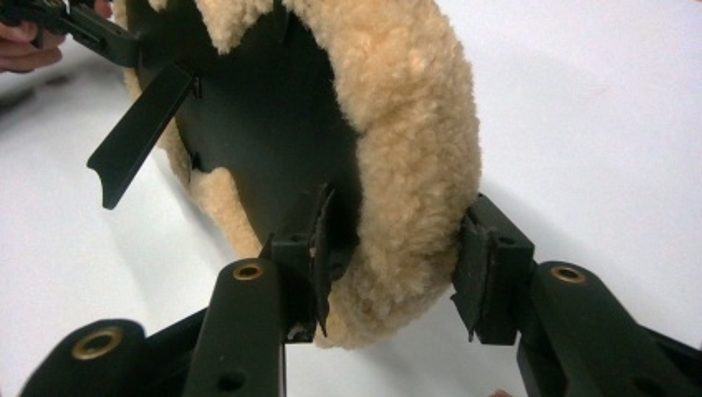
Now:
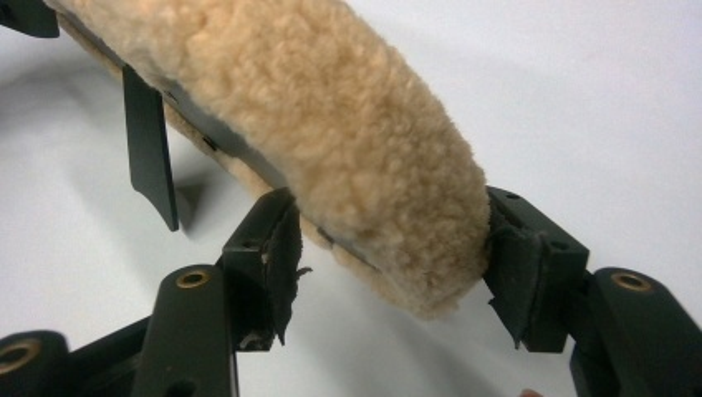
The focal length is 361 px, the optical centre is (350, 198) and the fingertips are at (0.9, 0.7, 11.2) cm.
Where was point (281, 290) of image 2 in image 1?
[321, 284]
